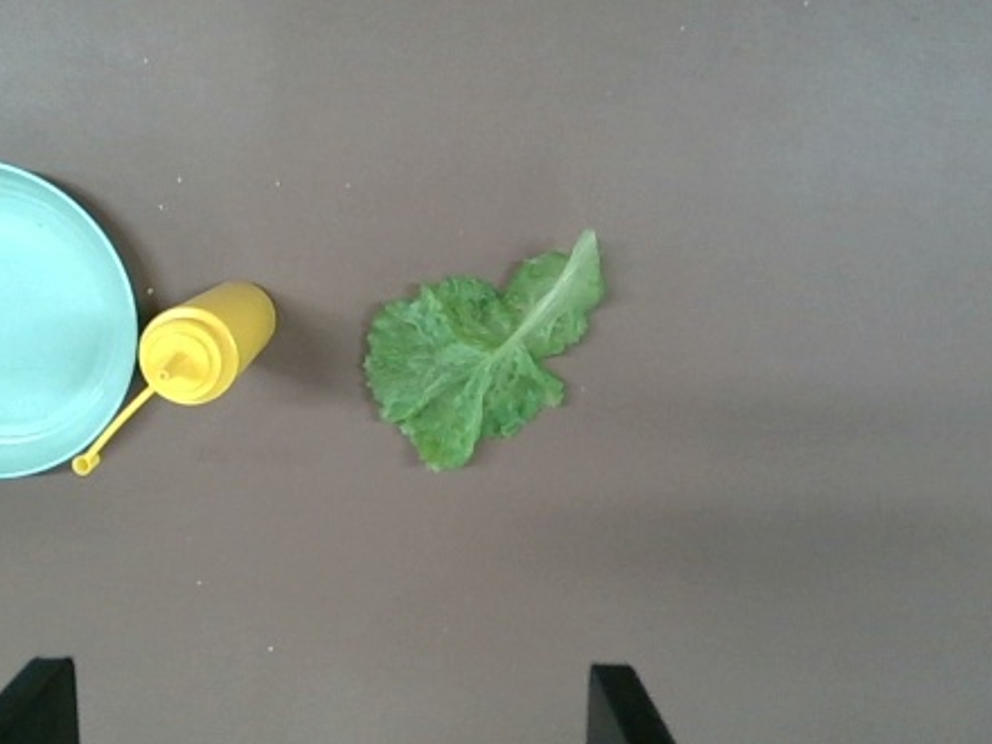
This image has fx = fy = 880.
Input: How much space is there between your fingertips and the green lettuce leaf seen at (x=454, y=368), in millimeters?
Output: 383 millimeters
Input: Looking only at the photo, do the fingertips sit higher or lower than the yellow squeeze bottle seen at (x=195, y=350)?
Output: lower
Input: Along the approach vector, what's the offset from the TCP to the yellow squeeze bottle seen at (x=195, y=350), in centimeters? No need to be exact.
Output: 25 centimeters
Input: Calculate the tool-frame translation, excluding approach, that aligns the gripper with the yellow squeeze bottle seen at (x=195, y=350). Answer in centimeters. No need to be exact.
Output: left by 8 centimeters and up by 4 centimeters
